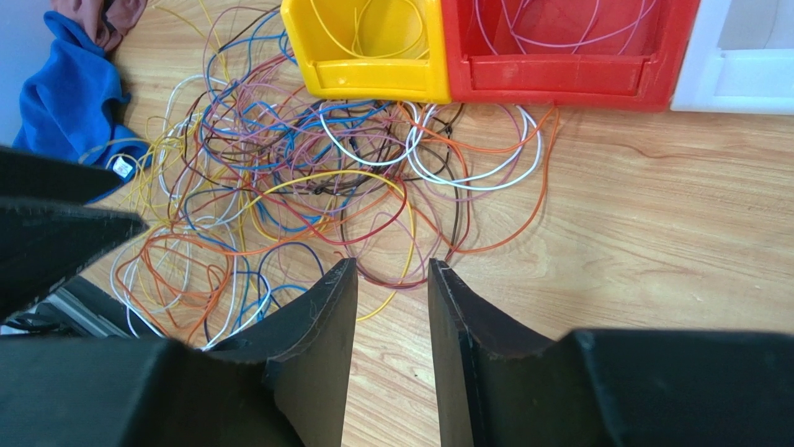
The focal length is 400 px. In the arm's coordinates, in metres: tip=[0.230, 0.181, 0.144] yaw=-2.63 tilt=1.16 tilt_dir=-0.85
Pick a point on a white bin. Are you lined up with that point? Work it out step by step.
White bin: pixel (736, 65)
Where the gripper would land, going straight down: (481, 289)
Offset right in the image: about 0.136 m
Offset up in the image: about 0.092 m
Image right, in the arm's axes = (cos(yaw), sin(yaw)) = (cos(-2.63), sin(-2.63)) = (-0.872, -0.490)
Image up, in the arm's axes = (-sin(yaw), cos(yaw)) = (0.490, -0.872)
Move = offset right * image right + offset up * image up = 0.136 * (-0.872, -0.490) + 0.092 * (0.490, -0.872) = (-0.074, -0.147) m
Target = tip + move = (0.230, 0.181) + (-0.074, -0.147) = (0.156, 0.034) m
Distance to move = sqrt((-0.074)^2 + (-0.147)^2) = 0.165 m
Lined up (within 0.02 m)? 0.165 >= 0.02, so no
